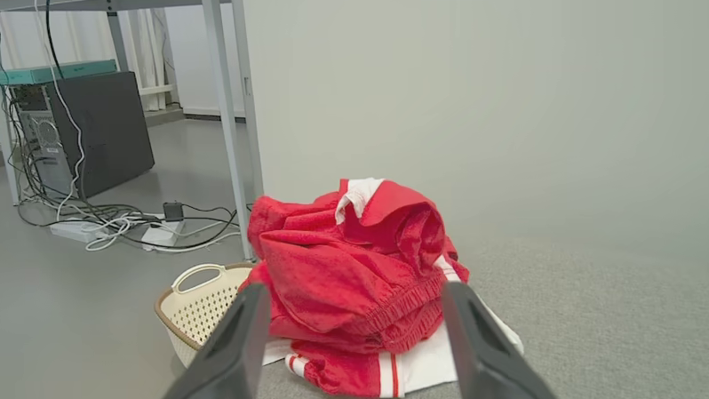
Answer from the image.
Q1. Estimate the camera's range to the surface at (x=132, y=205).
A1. 174.0 centimetres.

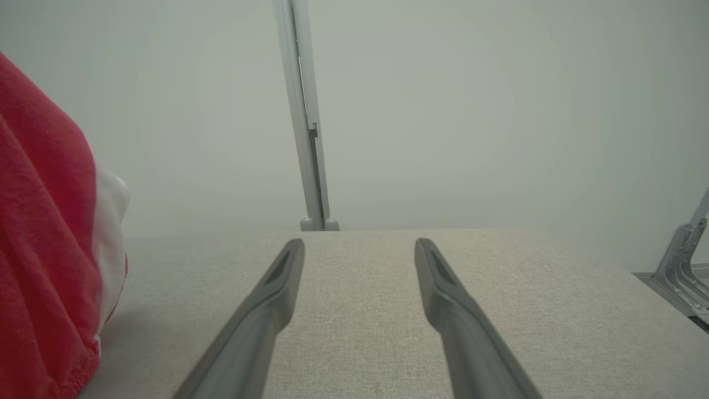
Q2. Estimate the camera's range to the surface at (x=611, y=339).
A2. 24.3 centimetres.

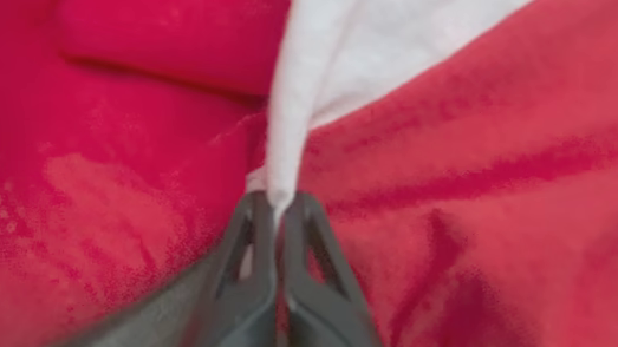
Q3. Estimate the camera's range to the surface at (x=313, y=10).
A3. 10.3 centimetres.

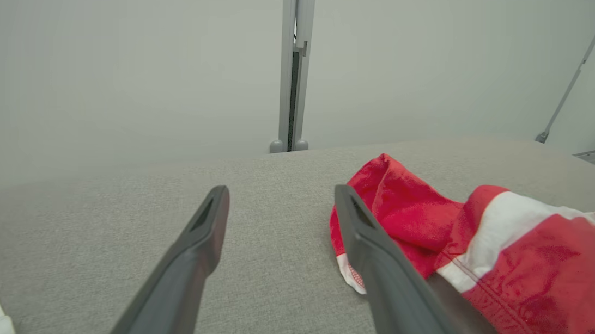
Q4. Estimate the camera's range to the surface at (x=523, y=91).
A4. 95.8 centimetres.

